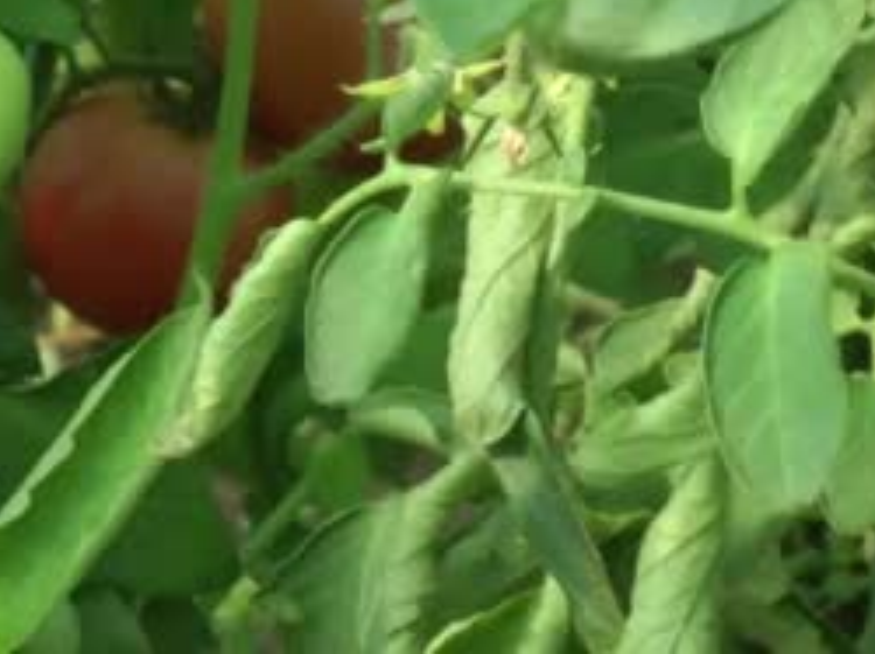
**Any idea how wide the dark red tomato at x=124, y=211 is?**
6 cm.

